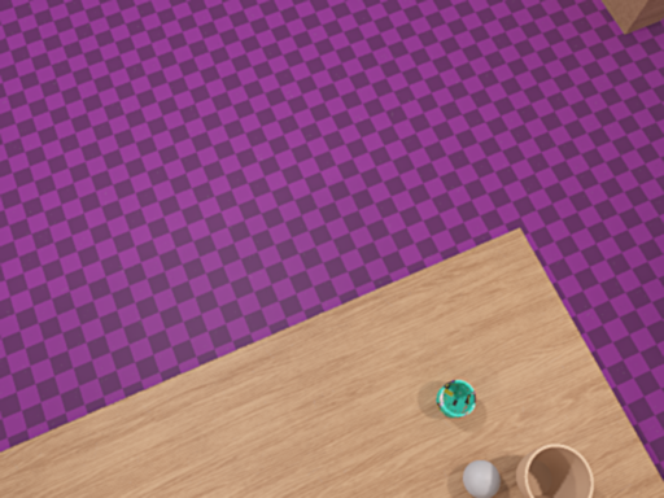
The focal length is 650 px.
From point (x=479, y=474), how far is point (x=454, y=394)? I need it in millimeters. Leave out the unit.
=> 134
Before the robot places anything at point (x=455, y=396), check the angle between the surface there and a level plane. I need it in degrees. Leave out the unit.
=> 0
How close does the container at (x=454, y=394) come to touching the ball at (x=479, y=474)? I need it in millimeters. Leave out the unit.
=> 70
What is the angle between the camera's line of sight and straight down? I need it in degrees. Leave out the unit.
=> 18
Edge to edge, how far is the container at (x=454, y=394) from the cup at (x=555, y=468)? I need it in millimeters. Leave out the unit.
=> 101
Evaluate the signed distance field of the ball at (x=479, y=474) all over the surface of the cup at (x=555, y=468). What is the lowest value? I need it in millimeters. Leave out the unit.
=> 24
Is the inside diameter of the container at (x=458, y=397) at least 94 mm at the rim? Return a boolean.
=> False
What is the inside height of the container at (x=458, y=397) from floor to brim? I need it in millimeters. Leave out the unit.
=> 42
